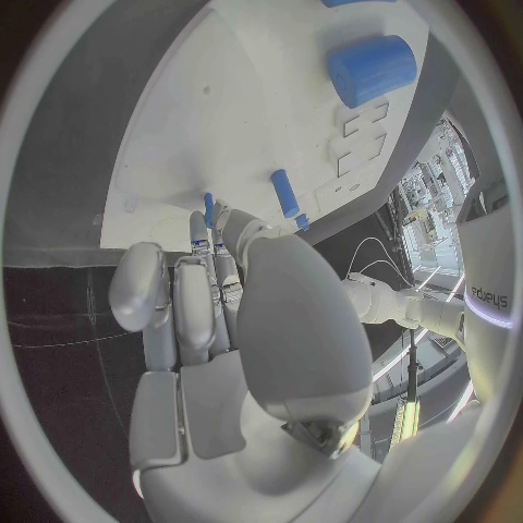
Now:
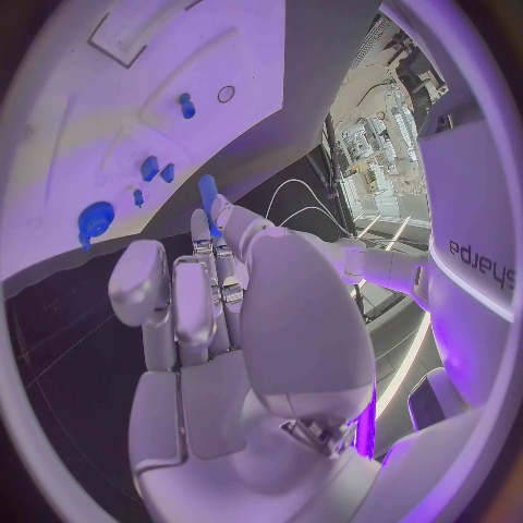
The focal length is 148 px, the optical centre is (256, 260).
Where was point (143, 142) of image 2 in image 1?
[306, 205]
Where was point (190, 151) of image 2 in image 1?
[319, 213]
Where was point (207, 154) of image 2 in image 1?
[324, 214]
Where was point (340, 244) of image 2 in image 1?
[403, 293]
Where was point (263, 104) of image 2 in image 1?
[365, 188]
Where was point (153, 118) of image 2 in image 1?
[319, 194]
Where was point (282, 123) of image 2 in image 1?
[369, 196]
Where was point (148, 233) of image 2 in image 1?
hidden
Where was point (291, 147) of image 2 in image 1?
[368, 208]
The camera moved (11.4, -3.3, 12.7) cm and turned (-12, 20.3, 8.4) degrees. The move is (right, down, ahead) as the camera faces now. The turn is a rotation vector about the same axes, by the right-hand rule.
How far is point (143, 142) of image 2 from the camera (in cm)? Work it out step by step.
Match in image 1: (306, 205)
Lens distortion: too large to triangulate
Depth by eye: about 11.7 cm
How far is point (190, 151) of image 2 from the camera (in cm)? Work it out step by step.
Match in image 1: (319, 213)
Lens distortion: too large to triangulate
Depth by eye: about 19.0 cm
